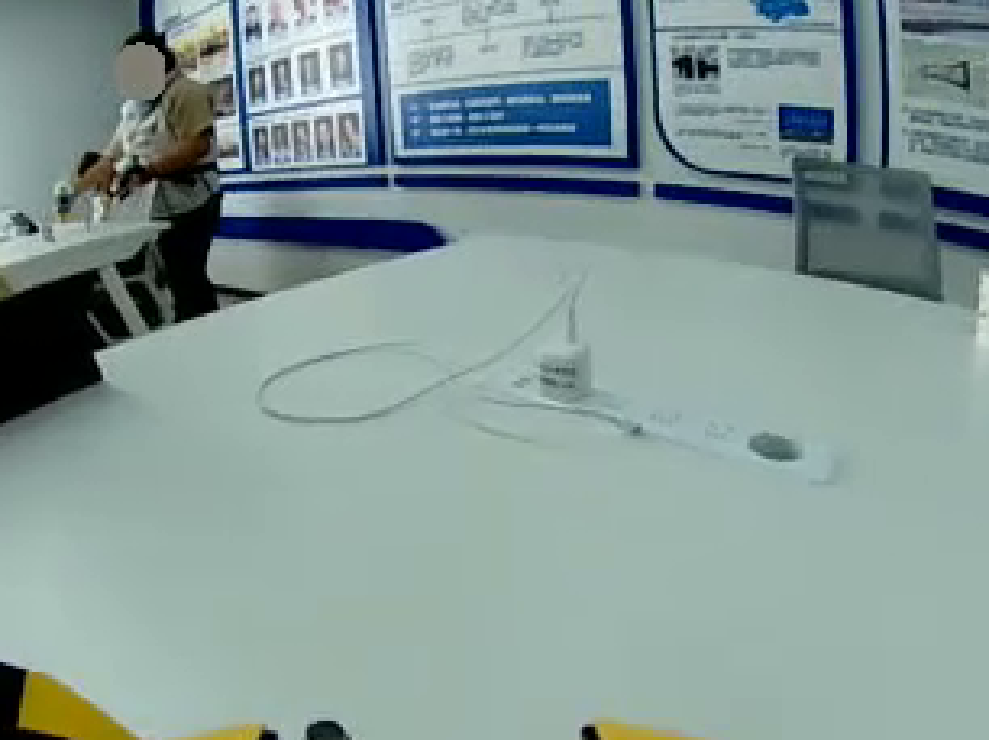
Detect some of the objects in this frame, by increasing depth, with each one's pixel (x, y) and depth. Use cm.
white power strip: [812, 463], 40.0 cm
white charger plug: [563, 370], 50.0 cm
gray mesh office chair: [864, 224], 147.5 cm

